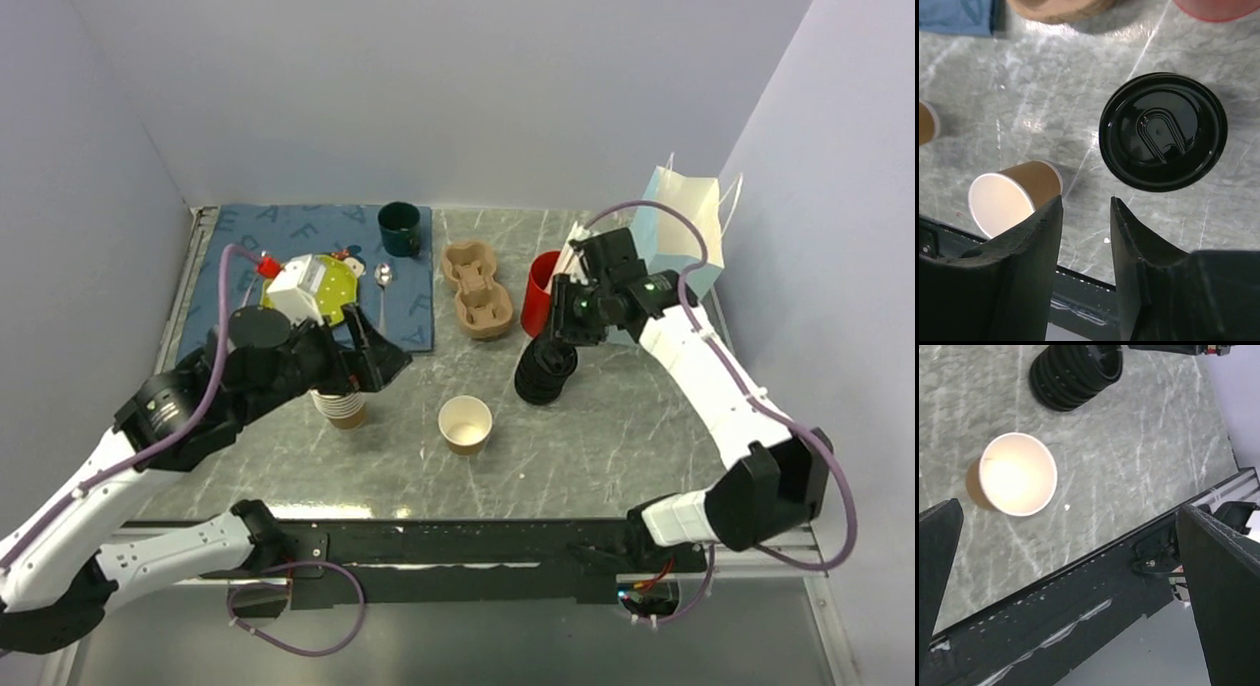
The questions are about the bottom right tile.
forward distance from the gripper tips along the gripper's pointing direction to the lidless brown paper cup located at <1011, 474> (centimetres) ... 21.0
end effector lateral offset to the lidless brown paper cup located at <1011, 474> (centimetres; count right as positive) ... -8.4
